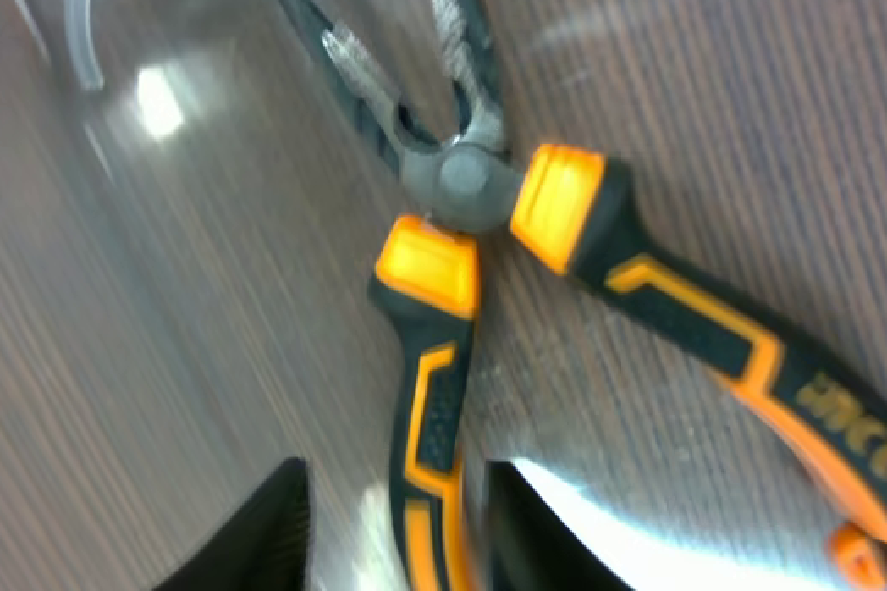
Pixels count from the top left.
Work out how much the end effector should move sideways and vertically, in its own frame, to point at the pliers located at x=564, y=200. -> The gripper should go 2.7cm right and 4.7cm up.
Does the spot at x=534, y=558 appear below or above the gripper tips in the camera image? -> The spot at x=534, y=558 appears below the gripper tips in the camera image.
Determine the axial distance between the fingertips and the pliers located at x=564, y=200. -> Around 1.4cm forward.
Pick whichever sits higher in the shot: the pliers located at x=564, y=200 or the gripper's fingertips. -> In the shot, the pliers located at x=564, y=200 appears higher than the gripper's fingertips.
